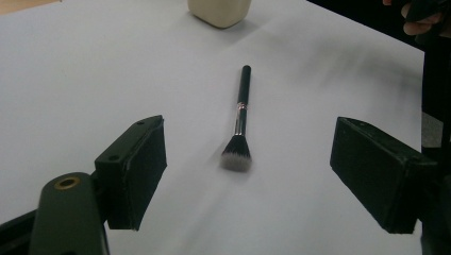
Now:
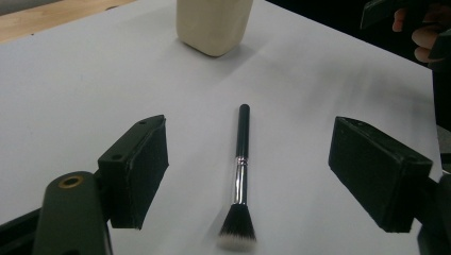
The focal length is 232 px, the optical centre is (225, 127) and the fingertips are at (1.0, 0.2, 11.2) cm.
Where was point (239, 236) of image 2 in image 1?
[238, 154]
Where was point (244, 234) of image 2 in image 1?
[241, 152]
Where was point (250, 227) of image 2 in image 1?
[247, 150]
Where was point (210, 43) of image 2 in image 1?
[217, 14]
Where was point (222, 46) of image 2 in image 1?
[229, 17]
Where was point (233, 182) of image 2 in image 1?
[234, 122]
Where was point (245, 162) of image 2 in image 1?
[245, 107]
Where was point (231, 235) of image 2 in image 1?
[231, 153]
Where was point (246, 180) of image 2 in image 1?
[245, 120]
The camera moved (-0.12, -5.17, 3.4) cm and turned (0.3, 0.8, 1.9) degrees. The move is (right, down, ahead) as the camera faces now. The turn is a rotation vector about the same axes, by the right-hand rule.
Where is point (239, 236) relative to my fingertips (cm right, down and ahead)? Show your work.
Same point in image 1: (238, 154)
Lens distortion: small
Corrected for the turn = (238, 154) rotated by (-0.3, -0.8, -1.9) degrees = (236, 155)
Shift in y = 155 − 236 = -81 px
Pixels from centre = 155 − 127 = 28 px
Depth = (focal length × move down − pixels from centre × move ahead) ÷ shift = (232 × (-5.17) − 28 × 3.4) ÷ (-81) = (-1199.44 − 95.2) ÷ (-81) = -1294.64 ÷ (-81) = 16.0 cm
Right of the camera = (x − centre x) × depth ÷ focal length = (239 − 225) × 16.0 ÷ 232 = 1.0 cm
Down from the camera = (y − centre y) × depth ÷ focal length = (236 − 127) × 16.0 ÷ 232 = 7.5 cm
From the fingertips = (right, down, depth) − fingertips = (1.0, 7.5, 16.0) − (1.0, 0.2, 11.2) = (0.0, 7.3, 4.8) cm
Would closing now pinch that exact spot? no
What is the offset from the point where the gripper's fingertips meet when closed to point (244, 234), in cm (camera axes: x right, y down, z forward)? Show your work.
Same point in image 1: (241, 152)
Lens distortion: small
Corrected for the turn = (241, 152) rotated by (-0.3, -0.8, -1.9) degrees = (239, 153)
Shift in y = 153 − 234 = -81 px
Pixels from centre = 153 − 127 = 26 px
Depth = (focal length × move down − pixels from centre × move ahead) ÷ shift = (232 × (-5.17) − 26 × 3.4) ÷ (-81) = (-1199.44 − 88.4) ÷ (-81) = -1287.84 ÷ (-81) = 15.9 cm
Right of the camera = (x − centre x) × depth ÷ focal length = (244 − 225) × 15.9 ÷ 232 = 1.3 cm
Down from the camera = (y − centre y) × depth ÷ focal length = (234 − 127) × 15.9 ÷ 232 = 7.3 cm
From the fingertips = (right, down, depth) − fingertips = (1.3, 7.3, 15.9) − (1.0, 0.2, 11.2) = (0.3, 7.1, 4.7) cm
Would closing now pinch that exact spot? no
